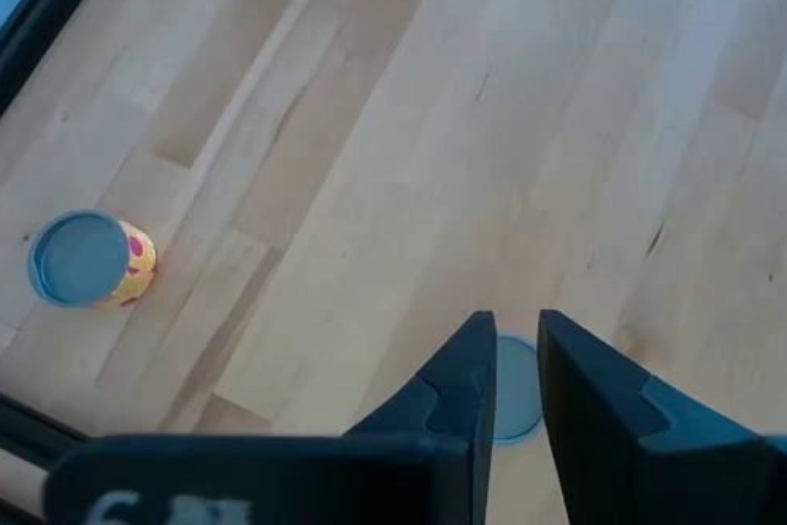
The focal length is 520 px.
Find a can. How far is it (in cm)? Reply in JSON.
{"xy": [91, 249], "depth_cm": 33.4}
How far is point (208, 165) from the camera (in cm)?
37.9
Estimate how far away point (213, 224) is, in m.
0.371
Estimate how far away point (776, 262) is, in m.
0.377
